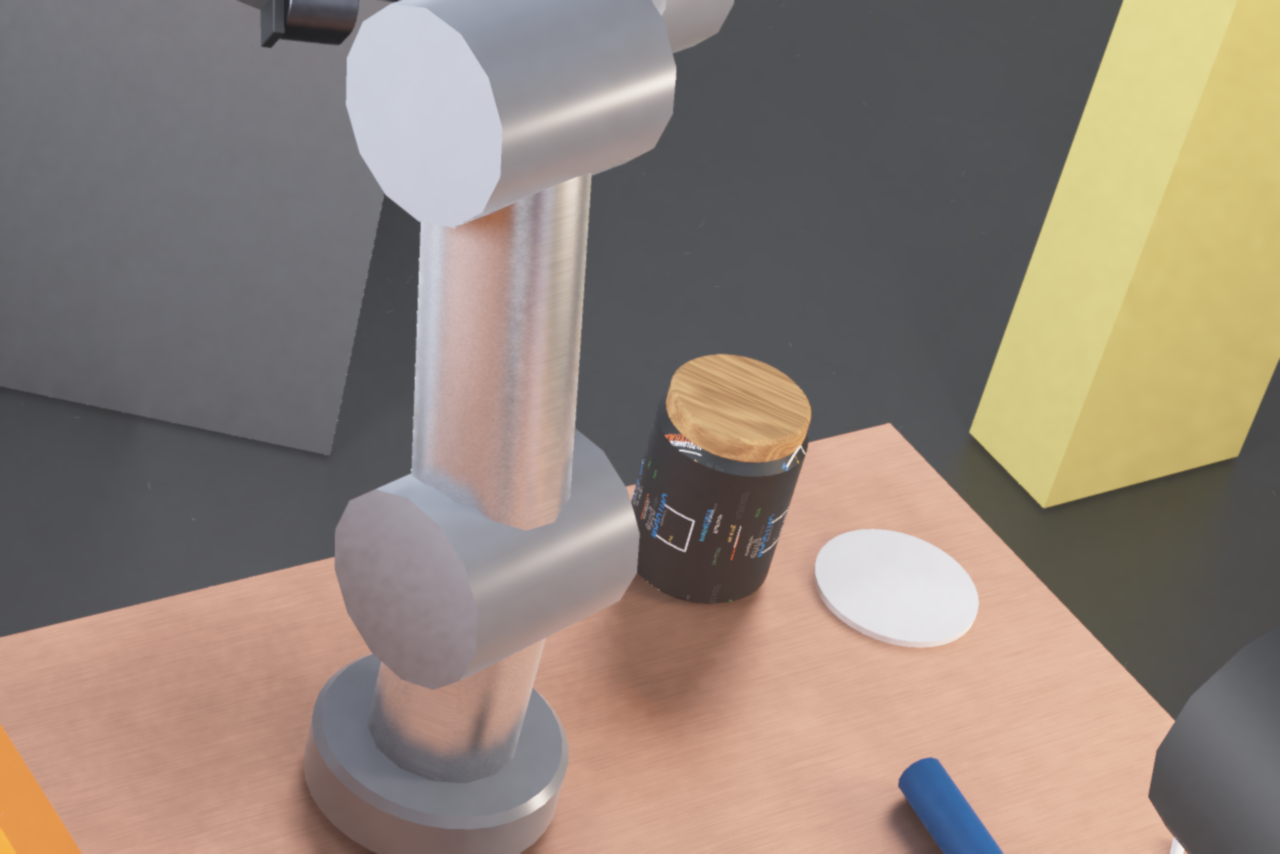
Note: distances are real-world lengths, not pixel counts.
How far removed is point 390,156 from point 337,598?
0.365 m

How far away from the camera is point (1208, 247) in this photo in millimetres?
2812

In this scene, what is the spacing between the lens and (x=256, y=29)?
252.0 centimetres

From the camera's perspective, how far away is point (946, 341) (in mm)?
3115

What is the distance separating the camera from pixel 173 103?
2565 millimetres

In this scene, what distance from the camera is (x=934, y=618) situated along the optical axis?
174.1 centimetres

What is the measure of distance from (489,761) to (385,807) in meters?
0.055

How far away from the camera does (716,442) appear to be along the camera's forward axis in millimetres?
1647

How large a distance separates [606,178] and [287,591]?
63.04 inches

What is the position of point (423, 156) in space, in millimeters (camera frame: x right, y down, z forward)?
(-90, -112, 1339)

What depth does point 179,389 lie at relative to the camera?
2734mm

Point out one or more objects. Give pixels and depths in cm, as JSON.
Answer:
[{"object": "coaster", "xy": [895, 588], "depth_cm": 175.4}]

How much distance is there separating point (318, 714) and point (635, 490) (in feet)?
0.831

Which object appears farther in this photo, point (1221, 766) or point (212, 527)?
point (212, 527)

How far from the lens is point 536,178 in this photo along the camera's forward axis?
1334 mm

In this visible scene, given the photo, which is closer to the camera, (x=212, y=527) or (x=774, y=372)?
(x=774, y=372)

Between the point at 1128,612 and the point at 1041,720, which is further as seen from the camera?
the point at 1128,612

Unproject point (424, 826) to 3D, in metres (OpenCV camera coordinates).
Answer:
(-0.100, 0.185, 1.496)
